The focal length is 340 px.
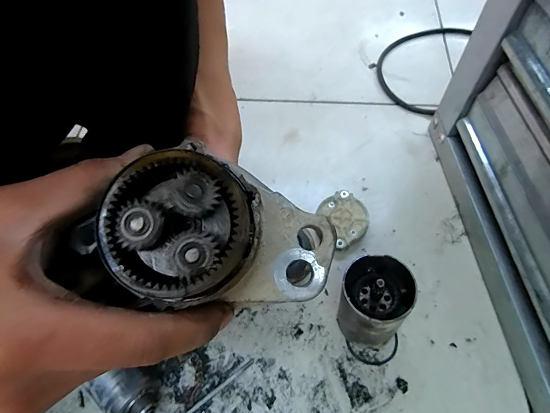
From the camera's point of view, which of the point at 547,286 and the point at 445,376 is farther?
the point at 445,376

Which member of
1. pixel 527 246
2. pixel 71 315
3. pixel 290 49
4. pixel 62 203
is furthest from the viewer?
pixel 290 49

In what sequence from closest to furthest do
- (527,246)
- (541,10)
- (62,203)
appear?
(62,203) → (541,10) → (527,246)

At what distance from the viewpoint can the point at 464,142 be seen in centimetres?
43.1

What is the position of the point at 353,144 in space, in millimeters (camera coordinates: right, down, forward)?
(120, -94, 515)

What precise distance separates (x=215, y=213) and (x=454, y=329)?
0.343 metres

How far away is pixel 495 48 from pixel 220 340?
1.432ft

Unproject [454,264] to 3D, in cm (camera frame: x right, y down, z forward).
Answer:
(21.9, 7.0, 40.8)

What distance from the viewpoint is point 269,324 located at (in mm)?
386

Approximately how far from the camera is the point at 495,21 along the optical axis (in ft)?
1.158

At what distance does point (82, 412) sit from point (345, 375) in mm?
275

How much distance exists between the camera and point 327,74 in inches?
23.99

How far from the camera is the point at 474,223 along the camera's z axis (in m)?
0.411

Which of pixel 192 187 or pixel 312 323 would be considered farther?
pixel 312 323

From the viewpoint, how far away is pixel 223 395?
1.150ft

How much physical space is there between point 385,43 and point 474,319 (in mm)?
505

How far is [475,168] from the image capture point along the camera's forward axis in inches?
16.06

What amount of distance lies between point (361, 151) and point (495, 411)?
1.144 feet

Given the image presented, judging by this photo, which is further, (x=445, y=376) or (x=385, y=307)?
(x=445, y=376)

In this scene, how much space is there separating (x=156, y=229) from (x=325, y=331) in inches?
11.48

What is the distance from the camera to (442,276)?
40.0cm

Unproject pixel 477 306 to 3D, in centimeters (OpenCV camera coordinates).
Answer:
(23.1, 11.4, 37.8)

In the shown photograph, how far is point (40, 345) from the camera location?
10.7cm
